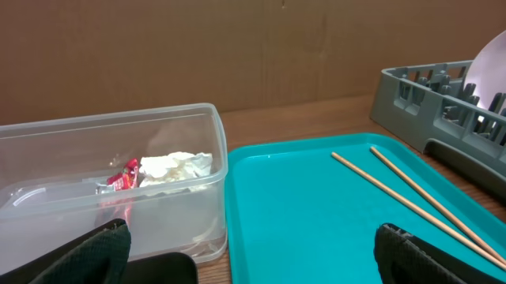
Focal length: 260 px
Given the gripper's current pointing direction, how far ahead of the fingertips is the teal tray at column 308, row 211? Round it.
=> 19 cm.
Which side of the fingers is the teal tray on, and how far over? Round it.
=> Right by 7 cm.
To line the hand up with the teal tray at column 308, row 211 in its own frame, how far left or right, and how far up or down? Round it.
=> Right by 7 cm, then down by 15 cm.
